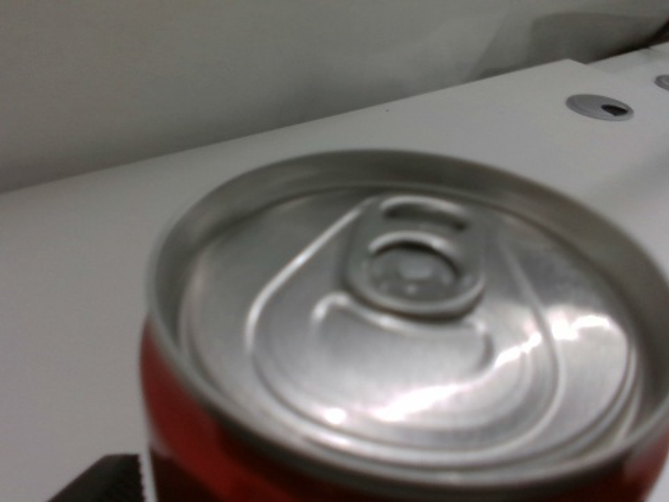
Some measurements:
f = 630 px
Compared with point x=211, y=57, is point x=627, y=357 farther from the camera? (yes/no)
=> No
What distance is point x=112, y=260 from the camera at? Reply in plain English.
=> About 11.7 inches.
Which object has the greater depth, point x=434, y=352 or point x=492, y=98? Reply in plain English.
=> Point x=492, y=98 is farther.
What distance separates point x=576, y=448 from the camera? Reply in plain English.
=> Its depth is about 7.3 inches.
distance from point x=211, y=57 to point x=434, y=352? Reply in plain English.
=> Straight line: 10.7 inches.
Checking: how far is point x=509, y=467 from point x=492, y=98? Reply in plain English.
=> roughly 15.0 inches
